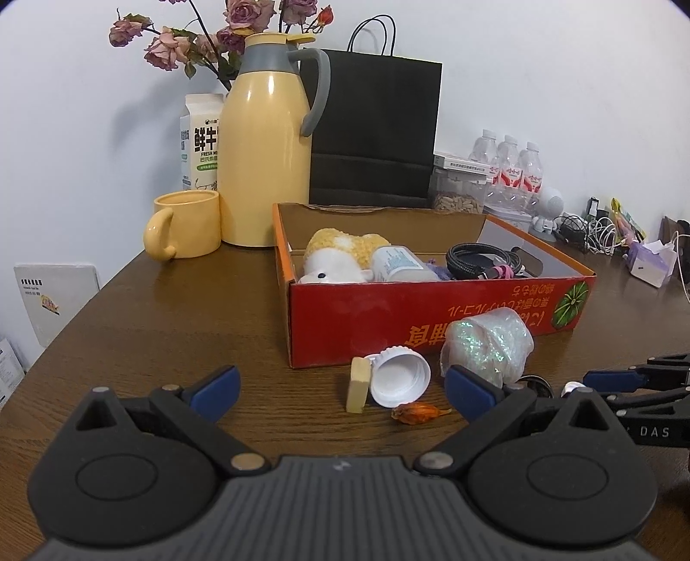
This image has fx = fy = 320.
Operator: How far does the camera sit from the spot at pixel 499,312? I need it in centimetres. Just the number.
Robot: 20.7
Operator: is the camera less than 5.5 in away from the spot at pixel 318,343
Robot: No.
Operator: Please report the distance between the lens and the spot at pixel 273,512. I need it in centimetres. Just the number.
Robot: 4.4
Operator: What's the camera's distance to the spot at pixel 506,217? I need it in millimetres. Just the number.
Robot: 576
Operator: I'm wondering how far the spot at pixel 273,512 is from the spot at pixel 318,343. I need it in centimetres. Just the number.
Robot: 17.7
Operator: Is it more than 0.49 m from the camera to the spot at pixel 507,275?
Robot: No.
